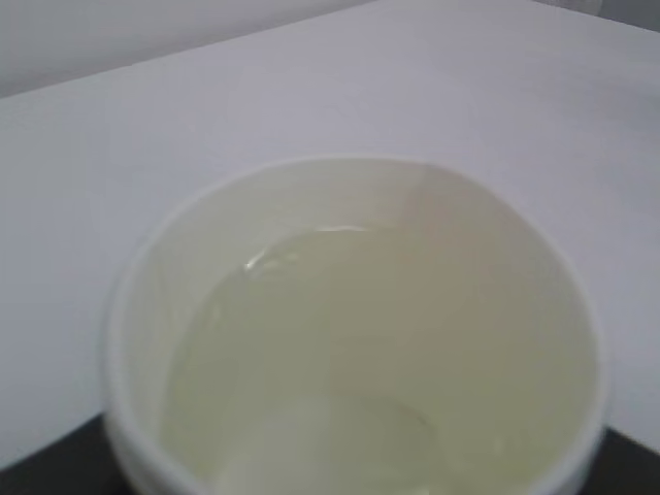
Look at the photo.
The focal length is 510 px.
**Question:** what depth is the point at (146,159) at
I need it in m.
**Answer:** 0.272

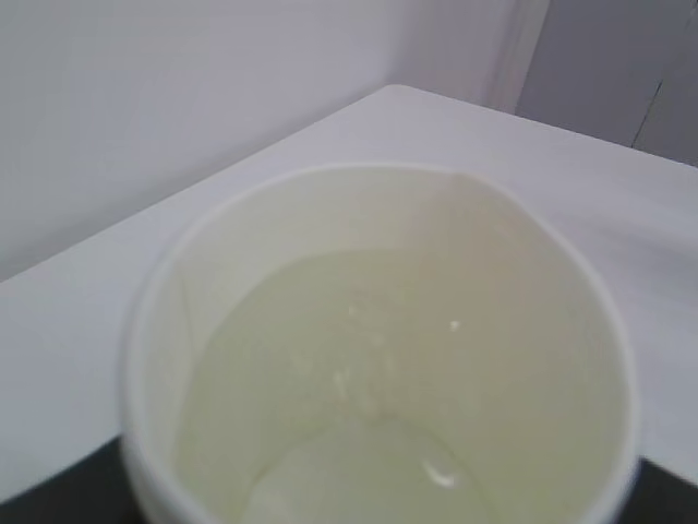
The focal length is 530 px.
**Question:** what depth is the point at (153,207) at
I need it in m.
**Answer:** 0.406

